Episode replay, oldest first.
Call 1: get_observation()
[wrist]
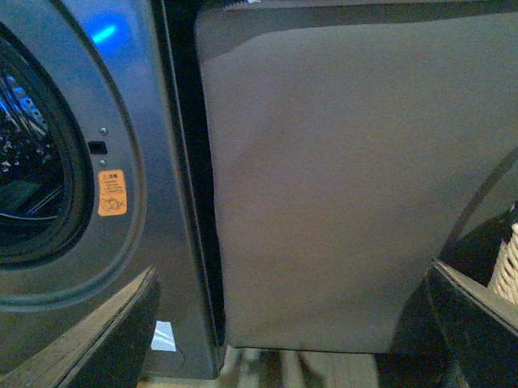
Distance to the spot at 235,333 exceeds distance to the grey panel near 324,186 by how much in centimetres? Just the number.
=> 18.0
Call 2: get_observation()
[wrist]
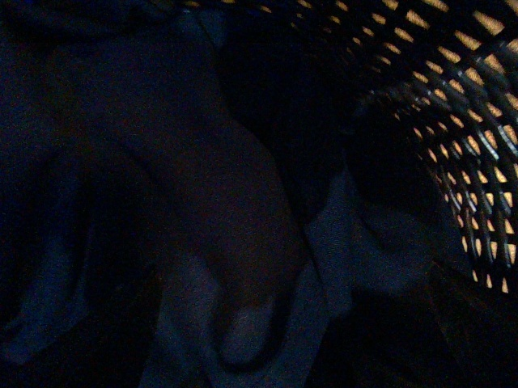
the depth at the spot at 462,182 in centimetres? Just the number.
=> 15.2
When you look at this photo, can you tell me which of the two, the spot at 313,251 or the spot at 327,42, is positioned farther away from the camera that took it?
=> spot at 327,42
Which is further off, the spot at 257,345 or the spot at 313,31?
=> spot at 313,31
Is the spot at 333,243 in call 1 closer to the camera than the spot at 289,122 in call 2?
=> no
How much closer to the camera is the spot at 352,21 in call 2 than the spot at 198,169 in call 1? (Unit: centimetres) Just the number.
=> 25.4
